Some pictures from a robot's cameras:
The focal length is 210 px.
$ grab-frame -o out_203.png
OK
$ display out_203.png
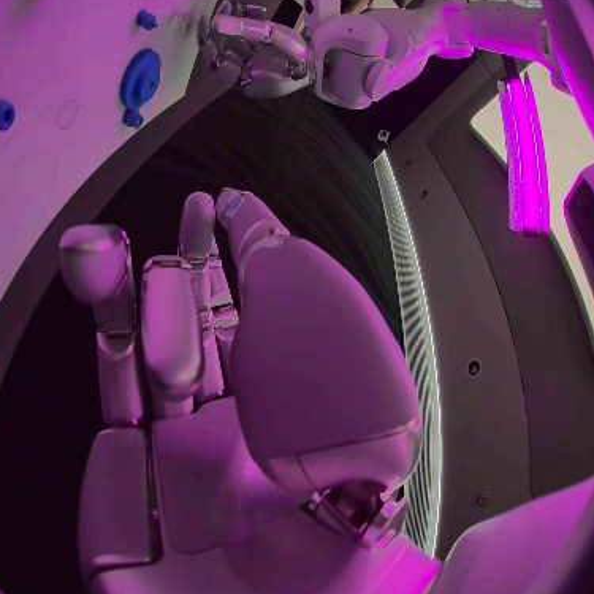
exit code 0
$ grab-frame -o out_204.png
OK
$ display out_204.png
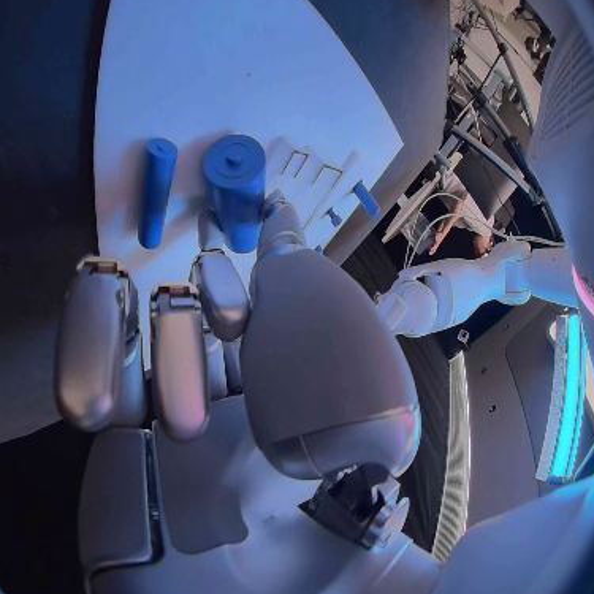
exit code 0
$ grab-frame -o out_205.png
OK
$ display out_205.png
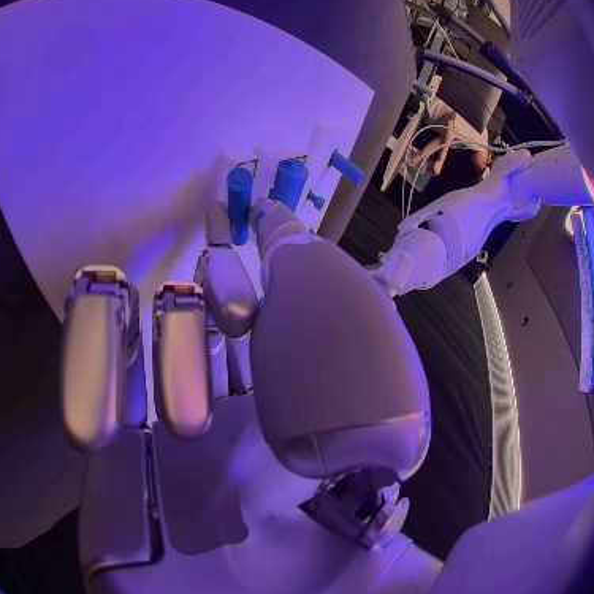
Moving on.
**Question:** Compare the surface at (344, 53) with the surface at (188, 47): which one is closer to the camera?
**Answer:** surface at (188, 47)

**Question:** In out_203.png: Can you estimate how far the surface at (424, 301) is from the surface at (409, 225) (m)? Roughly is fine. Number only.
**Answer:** 0.7

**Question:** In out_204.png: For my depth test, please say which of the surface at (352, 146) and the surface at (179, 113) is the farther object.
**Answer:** surface at (352, 146)

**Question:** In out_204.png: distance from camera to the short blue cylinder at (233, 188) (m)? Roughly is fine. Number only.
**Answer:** 0.1

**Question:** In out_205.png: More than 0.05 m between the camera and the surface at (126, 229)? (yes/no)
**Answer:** Yes

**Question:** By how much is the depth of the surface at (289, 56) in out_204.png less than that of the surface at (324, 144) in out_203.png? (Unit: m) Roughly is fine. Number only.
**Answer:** 1.6

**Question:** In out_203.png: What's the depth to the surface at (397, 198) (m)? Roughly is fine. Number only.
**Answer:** 2.3

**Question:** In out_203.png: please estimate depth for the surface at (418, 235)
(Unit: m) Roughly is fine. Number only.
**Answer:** 2.0

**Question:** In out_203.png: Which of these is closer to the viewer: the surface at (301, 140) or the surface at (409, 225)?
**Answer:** surface at (301, 140)

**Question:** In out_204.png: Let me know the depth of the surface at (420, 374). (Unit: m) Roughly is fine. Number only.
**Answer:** 1.9

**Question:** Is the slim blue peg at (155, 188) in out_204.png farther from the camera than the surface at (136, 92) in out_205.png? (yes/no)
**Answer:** Yes

